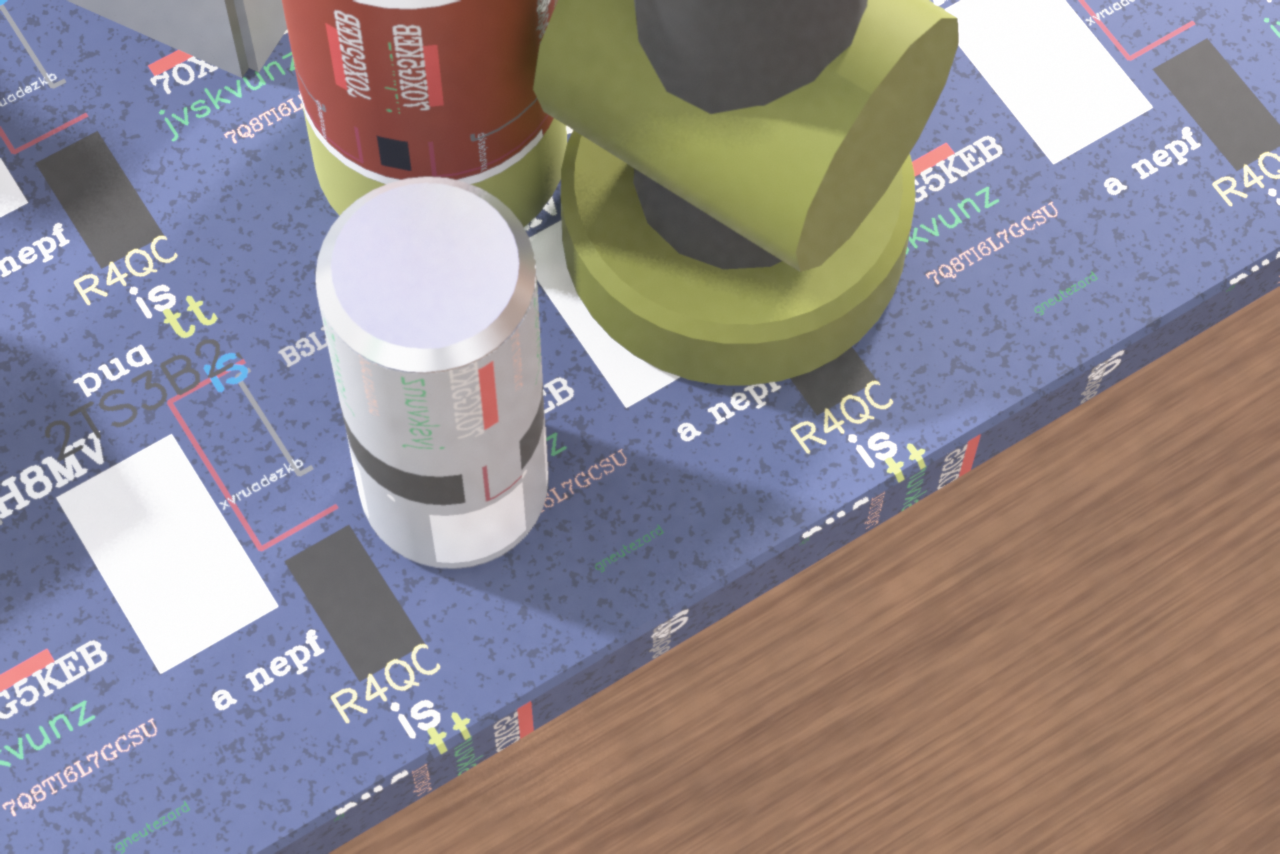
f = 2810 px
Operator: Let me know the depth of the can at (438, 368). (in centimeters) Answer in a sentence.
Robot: It's roughly 66.5 centimeters from the lens.
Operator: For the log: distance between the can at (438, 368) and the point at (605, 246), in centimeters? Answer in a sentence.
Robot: It's about 13.3 centimeters.
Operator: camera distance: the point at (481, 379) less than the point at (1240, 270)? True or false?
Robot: true
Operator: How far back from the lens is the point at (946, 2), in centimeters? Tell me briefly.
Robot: Close to 86.3 centimeters.
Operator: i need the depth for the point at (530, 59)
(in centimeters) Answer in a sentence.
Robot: The point at (530, 59) sits about 75.3 centimeters away.
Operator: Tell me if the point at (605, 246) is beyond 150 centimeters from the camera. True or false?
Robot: false
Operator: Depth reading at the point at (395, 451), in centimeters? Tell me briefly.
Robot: Estimated at 71.2 centimeters.
